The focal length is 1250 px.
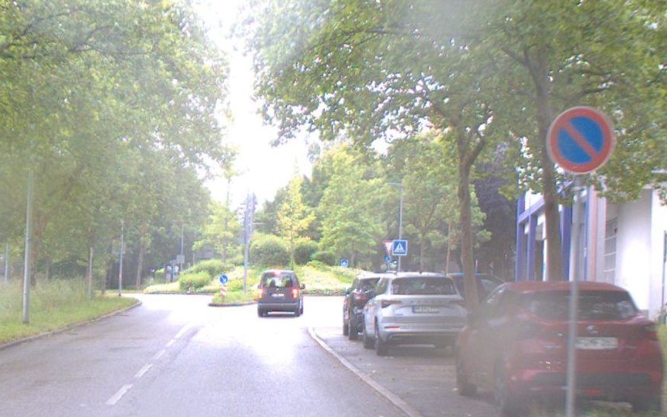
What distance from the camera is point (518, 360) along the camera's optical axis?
13.4m

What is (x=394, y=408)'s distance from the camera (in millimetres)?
14405

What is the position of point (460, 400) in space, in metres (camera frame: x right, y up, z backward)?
(1.52, -2.20, -15.02)

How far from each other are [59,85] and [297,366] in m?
9.07

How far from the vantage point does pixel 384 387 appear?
55.8ft

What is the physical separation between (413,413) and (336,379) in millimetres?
4824

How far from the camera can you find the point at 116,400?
15.2 metres

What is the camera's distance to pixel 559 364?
13.2 meters

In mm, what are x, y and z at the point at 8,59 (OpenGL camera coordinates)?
(-7310, 3224, -27821)

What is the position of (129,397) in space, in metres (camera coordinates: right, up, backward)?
(-2.62, -2.31, -15.83)

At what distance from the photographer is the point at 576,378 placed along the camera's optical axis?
11.7 meters

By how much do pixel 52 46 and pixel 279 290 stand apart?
23.0 meters

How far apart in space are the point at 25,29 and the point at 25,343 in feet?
23.2

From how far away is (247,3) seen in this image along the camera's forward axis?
27813mm

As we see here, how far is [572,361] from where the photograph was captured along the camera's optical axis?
43.8 feet

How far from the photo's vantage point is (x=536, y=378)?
13.3 meters
